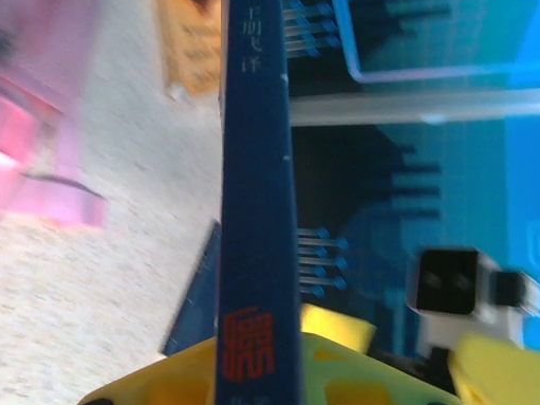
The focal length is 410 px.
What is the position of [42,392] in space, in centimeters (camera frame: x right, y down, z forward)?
(-16.4, 13.7, 28.9)

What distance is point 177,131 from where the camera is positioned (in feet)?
1.493

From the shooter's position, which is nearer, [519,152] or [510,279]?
[510,279]

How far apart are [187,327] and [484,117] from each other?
0.645 meters

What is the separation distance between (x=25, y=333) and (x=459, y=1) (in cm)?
62.8

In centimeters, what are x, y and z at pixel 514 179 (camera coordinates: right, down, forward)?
(42.7, -4.0, 72.2)

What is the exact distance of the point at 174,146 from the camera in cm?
45.1

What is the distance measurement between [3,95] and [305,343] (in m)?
0.207

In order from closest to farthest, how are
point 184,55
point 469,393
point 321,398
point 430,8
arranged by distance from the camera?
point 321,398 → point 469,393 → point 184,55 → point 430,8

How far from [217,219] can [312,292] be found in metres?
0.302

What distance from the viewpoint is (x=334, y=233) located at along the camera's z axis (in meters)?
0.793

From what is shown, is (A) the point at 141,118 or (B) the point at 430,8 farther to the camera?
(B) the point at 430,8

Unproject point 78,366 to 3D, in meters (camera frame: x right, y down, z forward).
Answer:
(-0.152, 0.131, 0.322)

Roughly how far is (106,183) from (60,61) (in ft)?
0.412

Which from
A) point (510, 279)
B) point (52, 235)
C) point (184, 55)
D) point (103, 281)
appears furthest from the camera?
point (184, 55)

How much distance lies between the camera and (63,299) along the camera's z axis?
1.005 ft

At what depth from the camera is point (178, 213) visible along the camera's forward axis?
0.461 meters

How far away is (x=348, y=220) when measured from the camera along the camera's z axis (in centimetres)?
79.3

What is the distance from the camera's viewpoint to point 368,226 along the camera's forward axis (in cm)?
77.7

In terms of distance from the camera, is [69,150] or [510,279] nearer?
[510,279]

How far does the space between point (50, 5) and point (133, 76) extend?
14.5 centimetres

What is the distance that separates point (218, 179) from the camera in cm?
55.8

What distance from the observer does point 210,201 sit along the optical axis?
0.539m
